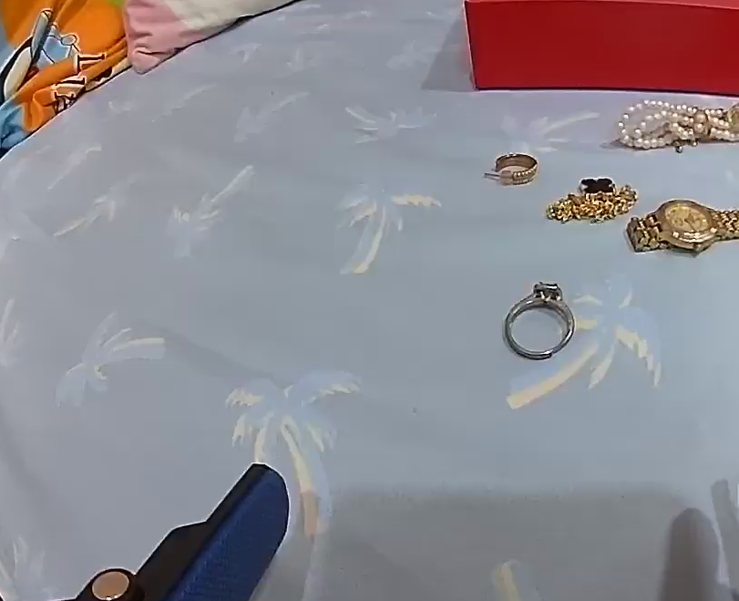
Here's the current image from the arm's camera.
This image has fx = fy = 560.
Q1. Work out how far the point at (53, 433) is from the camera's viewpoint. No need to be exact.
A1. About 0.18 meters

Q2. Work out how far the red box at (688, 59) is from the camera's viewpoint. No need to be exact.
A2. About 0.22 meters

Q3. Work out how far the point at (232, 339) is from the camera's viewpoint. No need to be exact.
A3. About 0.19 meters

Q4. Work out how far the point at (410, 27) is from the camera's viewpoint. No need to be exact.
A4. About 0.37 meters

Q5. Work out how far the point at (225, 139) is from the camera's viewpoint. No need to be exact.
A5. About 0.30 meters

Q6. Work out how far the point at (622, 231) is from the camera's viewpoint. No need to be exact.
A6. About 0.18 meters

